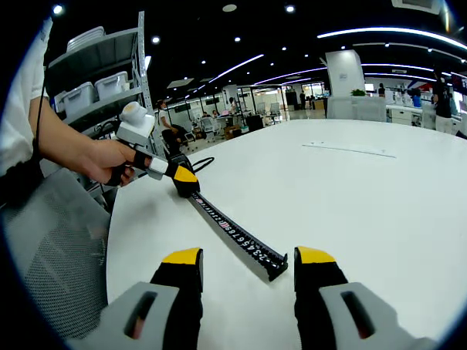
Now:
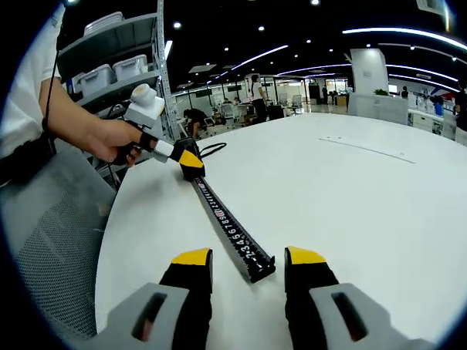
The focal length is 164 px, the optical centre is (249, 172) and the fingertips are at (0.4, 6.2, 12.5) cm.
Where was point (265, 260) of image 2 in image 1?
[278, 259]
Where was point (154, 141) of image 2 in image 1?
[149, 159]
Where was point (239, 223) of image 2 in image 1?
[246, 231]
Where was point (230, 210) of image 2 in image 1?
[234, 221]
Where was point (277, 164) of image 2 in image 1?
[268, 173]
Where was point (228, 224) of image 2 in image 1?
[235, 234]
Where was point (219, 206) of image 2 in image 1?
[222, 218]
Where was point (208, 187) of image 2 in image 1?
[206, 202]
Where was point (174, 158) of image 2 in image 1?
[169, 175]
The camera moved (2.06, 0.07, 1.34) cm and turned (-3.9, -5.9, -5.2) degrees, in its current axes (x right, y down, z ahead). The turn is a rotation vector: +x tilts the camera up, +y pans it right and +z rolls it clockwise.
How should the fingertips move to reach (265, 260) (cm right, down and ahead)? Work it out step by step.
In image 1: (278, 259)
Lens distortion: large, but it mostly cancels out here
Without the rotation = (278, 259) rotated by (3.9, 5.9, 5.2) degrees = (287, 250)
Parallax in x = 287 - 265 = 22 px
Pixels from centre = 287 - 249 = 38 px
Depth = (focal length * move right - pixels from centre * move ahead) / parallax = (164 * 2.06 - 38 * 1.34) / 22 = (337.84 - 50.92) / 22 = 286.92 / 22 = 13.0 cm
Right of the camera ~ 1.4 cm
Down from the camera ~ 7.9 cm
Offset = (right, down, depth) - fingertips = (1.4, 7.9, 13.0) - (0.4, 6.2, 12.5) = (1.0, 1.7, 0.5) cm
Between the fingers? maybe
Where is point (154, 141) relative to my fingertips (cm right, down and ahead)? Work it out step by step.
In image 1: (149, 159)
Lens distortion: large, but it mostly cancels out here
Without the rotation = (149, 159) rotated by (3.9, 5.9, 5.2) degrees = (172, 141)
Parallax in x = 172 - 154 = 18 px
Pixels from centre = 172 - 249 = -77 px
Depth = (focal length * move right - pixels from centre * move ahead) / parallax = (164 * 2.06 - (-77) * 1.34) / 18 = (337.84 - (-103.18)) / 18 = 441.02 / 18 = 24.5 cm
Right of the camera ~ -16.3 cm
Down from the camera ~ -5.3 cm
Offset = (right, down, depth) - fingertips = (-16.3, -5.3, 24.5) - (0.4, 6.2, 12.5) = (-16.7, -11.5, 12.0) cm
Between the fingers? no
